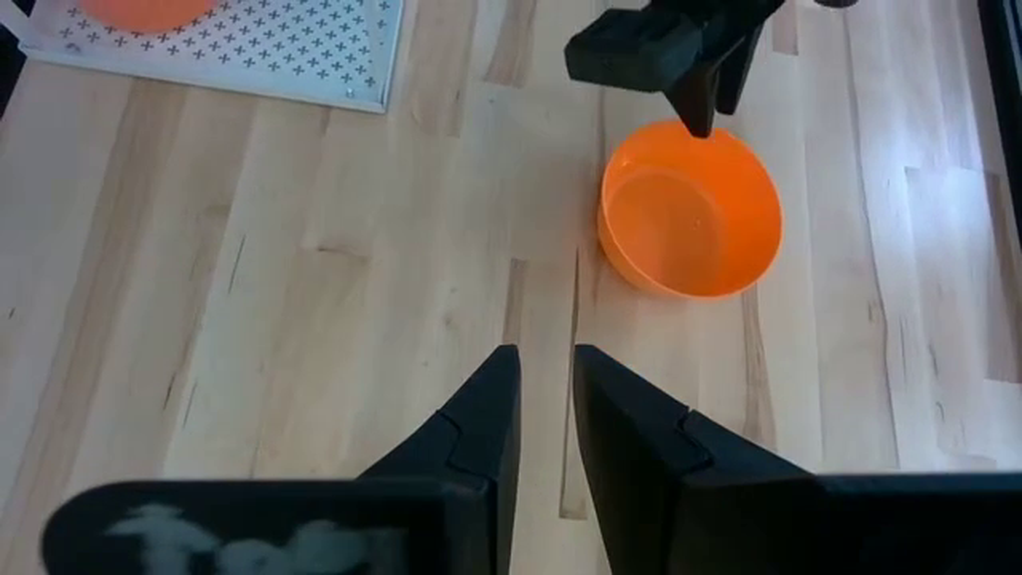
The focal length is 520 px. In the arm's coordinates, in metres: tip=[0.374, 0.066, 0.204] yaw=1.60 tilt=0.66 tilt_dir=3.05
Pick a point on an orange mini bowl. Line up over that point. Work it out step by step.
Orange mini bowl: pixel (690, 222)
Going straight down, the gripper lands at: (489, 418)
Error right in the picture ≈ 0.139 m
Error up in the picture ≈ 0.135 m
Picture right, in the arm's axes = (cos(yaw), sin(yaw)) = (cos(1.60), sin(1.60)) = (-0.029, 1.000)
Picture up, in the arm's axes = (-sin(yaw), cos(yaw)) = (-1.000, -0.029)
Move = error right × picture right + error up × picture up = 0.139 × (-0.029, 1.000) + 0.135 × (-1.000, -0.029) = (-0.139, 0.135) m
Target = tip + move = (0.374, 0.066) + (-0.139, 0.135) = (0.235, 0.201) m
Distance to move = √((-0.139)² + 0.135²) = 0.194 m
Lined up before the move (within 0.02 m)? 0.194 ≥ 0.02, so no
